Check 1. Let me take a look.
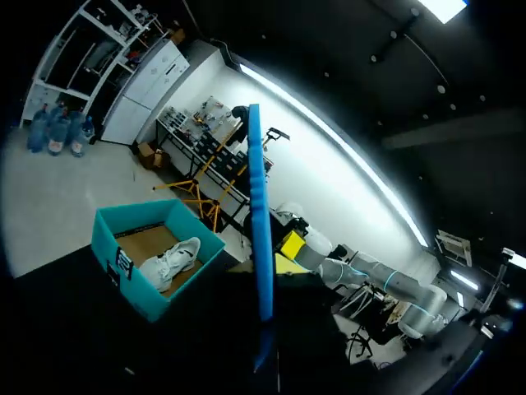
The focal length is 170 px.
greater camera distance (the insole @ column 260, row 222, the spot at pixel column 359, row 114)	the spot at pixel column 359, row 114
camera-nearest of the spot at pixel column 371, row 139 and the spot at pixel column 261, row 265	the spot at pixel column 261, row 265
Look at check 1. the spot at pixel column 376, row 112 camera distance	253 centimeters
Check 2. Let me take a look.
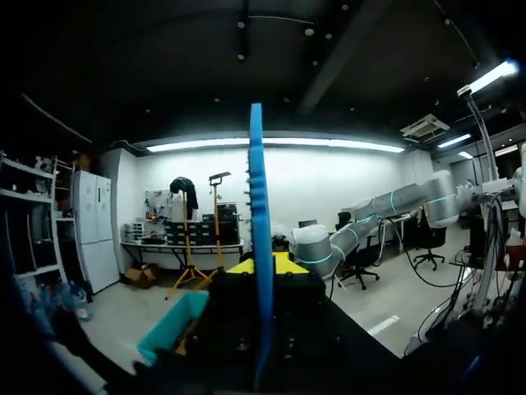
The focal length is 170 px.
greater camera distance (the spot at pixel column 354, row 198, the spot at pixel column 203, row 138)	the spot at pixel column 354, row 198
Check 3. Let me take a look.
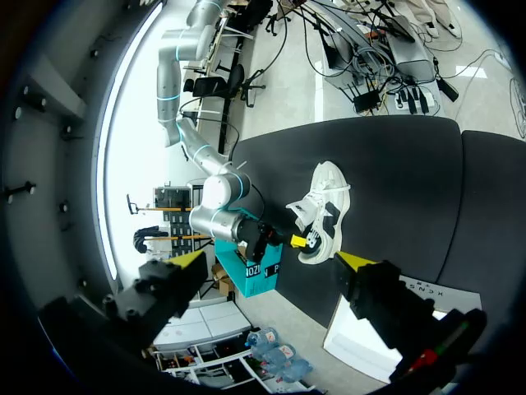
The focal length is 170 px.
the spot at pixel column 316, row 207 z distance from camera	42 centimeters
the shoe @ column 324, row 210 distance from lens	42 centimeters
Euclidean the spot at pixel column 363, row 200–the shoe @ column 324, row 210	11 centimeters
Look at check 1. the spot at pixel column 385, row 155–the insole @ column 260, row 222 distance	372 centimeters
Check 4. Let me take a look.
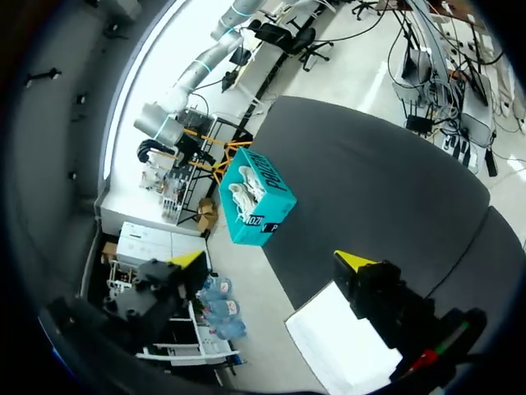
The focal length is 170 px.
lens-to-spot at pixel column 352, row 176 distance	50 centimeters
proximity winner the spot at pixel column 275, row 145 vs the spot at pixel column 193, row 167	the spot at pixel column 275, row 145
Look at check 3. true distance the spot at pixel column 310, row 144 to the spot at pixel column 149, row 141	317 centimeters
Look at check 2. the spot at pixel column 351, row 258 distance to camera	213 centimeters
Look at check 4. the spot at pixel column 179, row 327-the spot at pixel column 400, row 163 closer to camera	the spot at pixel column 400, row 163
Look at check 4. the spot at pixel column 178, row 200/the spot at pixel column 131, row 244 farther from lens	the spot at pixel column 178, row 200
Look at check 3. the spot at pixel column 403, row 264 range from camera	29 centimeters
